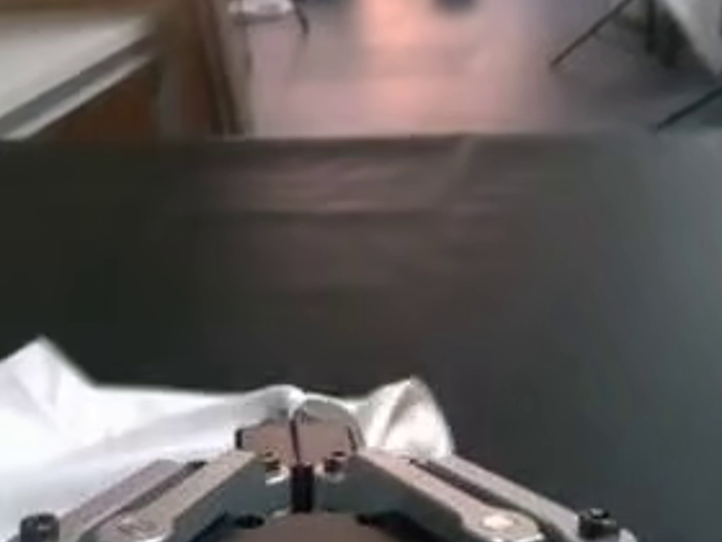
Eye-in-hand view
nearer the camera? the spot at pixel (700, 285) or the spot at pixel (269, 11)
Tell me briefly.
It looks like the spot at pixel (700, 285) is nearer.

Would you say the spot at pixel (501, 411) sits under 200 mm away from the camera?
no

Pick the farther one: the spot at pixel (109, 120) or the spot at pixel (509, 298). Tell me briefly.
I'd go with the spot at pixel (109, 120).

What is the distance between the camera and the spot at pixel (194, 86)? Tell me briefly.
Estimated at 1227 mm.

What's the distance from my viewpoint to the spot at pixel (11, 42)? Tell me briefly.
Roughly 1090 mm.

